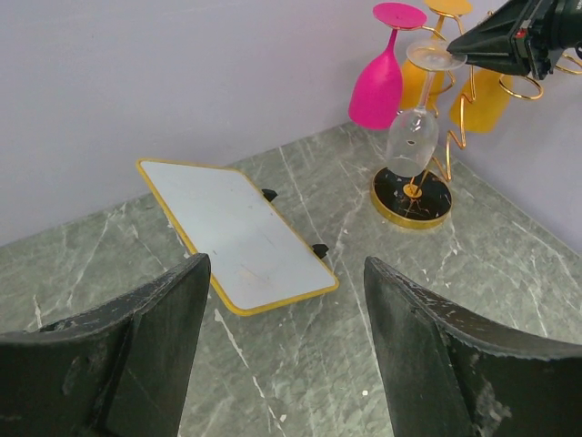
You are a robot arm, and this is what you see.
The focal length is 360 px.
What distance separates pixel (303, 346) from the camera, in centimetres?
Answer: 50.0cm, roughly.
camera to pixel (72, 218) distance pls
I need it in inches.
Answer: Close to 24.0in.
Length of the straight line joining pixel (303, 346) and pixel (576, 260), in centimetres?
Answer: Roughly 52.0cm.
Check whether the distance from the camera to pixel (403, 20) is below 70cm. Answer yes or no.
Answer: Yes
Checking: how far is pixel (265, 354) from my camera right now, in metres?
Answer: The camera is 0.490m from pixel (265, 354).
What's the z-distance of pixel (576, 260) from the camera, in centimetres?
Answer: The camera is 62.8cm from pixel (576, 260).
